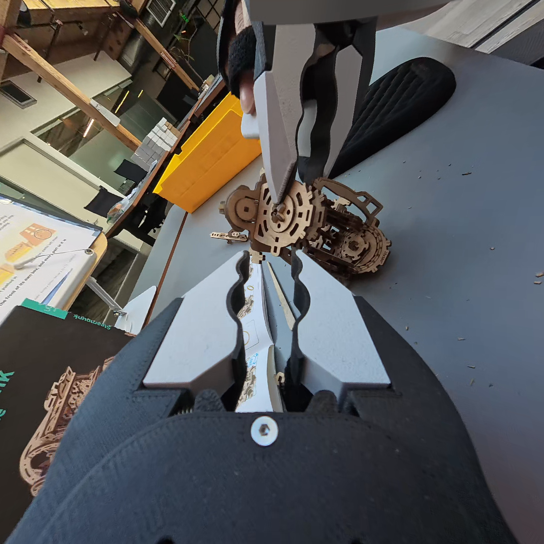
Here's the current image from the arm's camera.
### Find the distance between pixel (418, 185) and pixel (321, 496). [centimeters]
23.1 cm

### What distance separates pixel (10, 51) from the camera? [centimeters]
312.4 cm

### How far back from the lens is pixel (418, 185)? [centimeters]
20.1 cm

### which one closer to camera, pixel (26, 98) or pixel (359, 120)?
Pixel (359, 120)

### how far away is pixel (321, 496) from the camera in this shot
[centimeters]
4.1 cm

